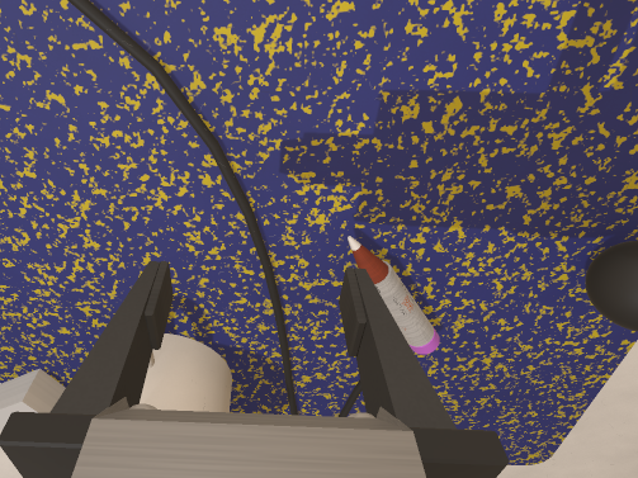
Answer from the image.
Ranking the block seen at 22,397 and the point at 48,239 by depth, the farther comes out as the block seen at 22,397.
The distance between the lens and the marker seen at 397,301 is 8.7 inches.
The depth of the point at 48,127 is 6.3 inches.
